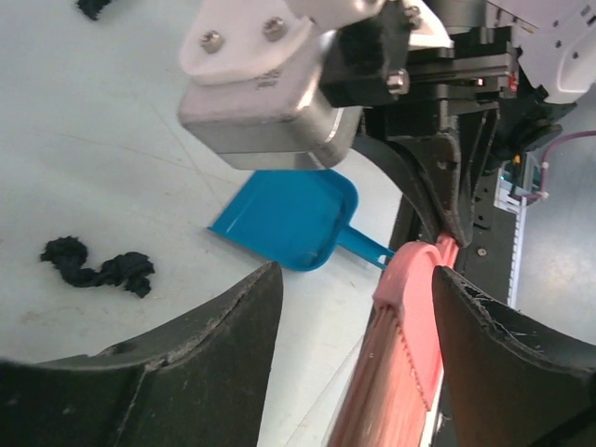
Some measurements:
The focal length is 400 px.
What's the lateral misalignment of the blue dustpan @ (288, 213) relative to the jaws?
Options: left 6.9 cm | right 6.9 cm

left 6.9 cm

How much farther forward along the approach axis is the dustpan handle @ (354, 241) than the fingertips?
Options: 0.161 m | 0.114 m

0.161 m

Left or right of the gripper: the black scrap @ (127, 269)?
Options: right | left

left

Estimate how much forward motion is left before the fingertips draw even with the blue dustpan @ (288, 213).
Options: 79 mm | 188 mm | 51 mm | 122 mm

188 mm

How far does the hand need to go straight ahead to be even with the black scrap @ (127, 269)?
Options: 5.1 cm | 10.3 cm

10.3 cm

